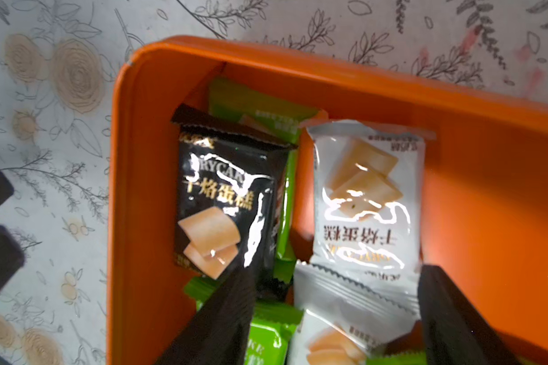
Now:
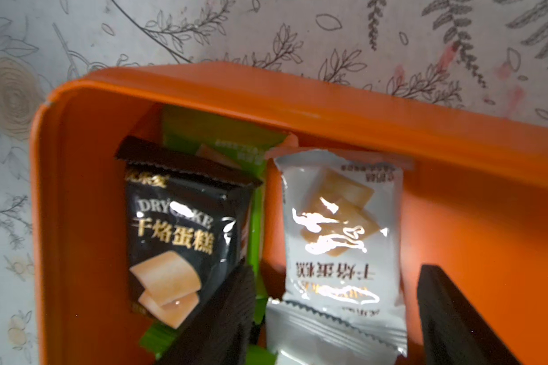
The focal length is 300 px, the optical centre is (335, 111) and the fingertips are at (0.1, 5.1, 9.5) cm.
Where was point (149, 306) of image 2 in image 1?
[193, 258]
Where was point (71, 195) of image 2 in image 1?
[137, 149]
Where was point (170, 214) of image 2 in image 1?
[216, 173]
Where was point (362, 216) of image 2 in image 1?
[386, 184]
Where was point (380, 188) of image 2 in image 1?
[403, 156]
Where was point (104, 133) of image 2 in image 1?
[164, 98]
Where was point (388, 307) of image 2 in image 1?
[408, 273]
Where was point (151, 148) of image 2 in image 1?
[201, 115]
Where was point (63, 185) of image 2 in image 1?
[132, 139]
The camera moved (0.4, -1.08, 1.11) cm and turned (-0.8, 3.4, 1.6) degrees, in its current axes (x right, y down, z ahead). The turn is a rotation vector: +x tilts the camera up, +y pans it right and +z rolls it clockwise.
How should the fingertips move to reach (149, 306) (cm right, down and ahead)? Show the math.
Same point in image 1: (193, 258)
Lens distortion: small
With the camera's turn undone = (193, 258) rotated by (0.8, -3.4, -1.6) degrees = (176, 261)
Parallax in y = 261 - 306 = -45 px
Pixels from centre = 261 - 111 = 150 px
Depth = (focal length * move down - pixels from centre * move ahead) / parallax = (300 * (-1.08) - 150 * 1.11) / (-45) = (-324 - 166.5) / (-45) = -490.5 / (-45) = 10.9 cm
Right of the camera ≈ -6.8 cm
Down from the camera ≈ 6.6 cm
Offset = (right, down, depth) - fingertips = (-6.8, 6.6, 10.9) - (0.1, 5.1, 9.5) = (-6.9, 1.5, 1.4) cm
Between the fingers? no
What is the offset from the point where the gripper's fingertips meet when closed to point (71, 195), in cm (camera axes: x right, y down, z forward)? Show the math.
Same point in image 1: (137, 149)
Lens distortion: small
With the camera's turn undone = (137, 149) rotated by (0.8, -3.4, -1.6) degrees = (112, 152)
Parallax in y = 152 - 195 = -43 px
Pixels from centre = 152 - 111 = 41 px
Depth = (focal length * move down - pixels from centre * move ahead) / parallax = (300 * (-1.08) - 41 * 1.11) / (-43) = (-324 - 45.51) / (-43) = -369.51 / (-43) = 8.6 cm
Right of the camera = (x - centre x) * depth / focal length = (71 - 335) * 8.6 / 300 = -7.6 cm
Down from the camera = (y - centre y) * depth / focal length = (195 - 111) * 8.6 / 300 = 2.4 cm
Offset = (right, down, depth) - fingertips = (-7.6, 2.4, 8.6) - (0.1, 5.1, 9.5) = (-7.7, -2.7, -0.9) cm
Between the fingers? no
